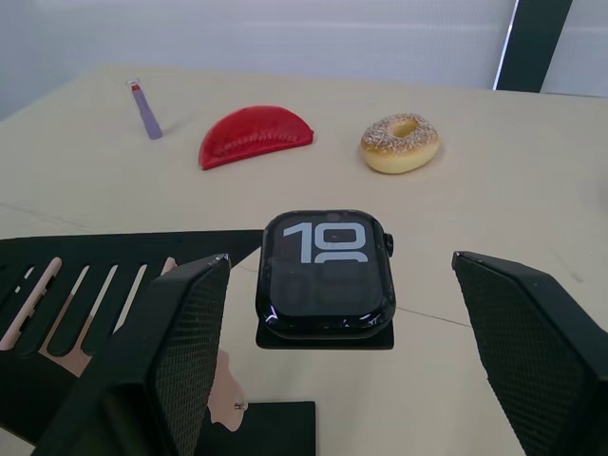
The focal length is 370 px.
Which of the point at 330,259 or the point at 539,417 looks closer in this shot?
the point at 539,417

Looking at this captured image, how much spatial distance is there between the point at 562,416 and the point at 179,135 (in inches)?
21.24

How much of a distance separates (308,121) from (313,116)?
0.016m

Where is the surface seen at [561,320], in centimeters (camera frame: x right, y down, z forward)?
(4.5, 1.6, 6.4)

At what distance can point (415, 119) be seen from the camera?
425 millimetres

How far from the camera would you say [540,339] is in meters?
0.067

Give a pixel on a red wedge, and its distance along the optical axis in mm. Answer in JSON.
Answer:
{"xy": [252, 133], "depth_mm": 460}

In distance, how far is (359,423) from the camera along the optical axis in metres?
0.238

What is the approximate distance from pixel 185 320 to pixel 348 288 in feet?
0.133

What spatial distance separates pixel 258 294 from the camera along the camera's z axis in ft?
0.307

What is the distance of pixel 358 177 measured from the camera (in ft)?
1.377

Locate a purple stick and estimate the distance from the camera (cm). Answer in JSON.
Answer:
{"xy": [145, 108], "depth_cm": 49.9}

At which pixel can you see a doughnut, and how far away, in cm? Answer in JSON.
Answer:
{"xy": [399, 142], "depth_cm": 40.1}

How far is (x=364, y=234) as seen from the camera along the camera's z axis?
10.5 centimetres

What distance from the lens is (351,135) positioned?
48.1cm

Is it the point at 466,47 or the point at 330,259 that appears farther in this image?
the point at 466,47

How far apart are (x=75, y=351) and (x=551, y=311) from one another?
11.1 centimetres

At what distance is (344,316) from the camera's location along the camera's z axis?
88mm

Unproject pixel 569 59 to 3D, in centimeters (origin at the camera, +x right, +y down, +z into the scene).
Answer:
(42.7, -26.9, 59.6)

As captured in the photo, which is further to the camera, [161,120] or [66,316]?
[161,120]
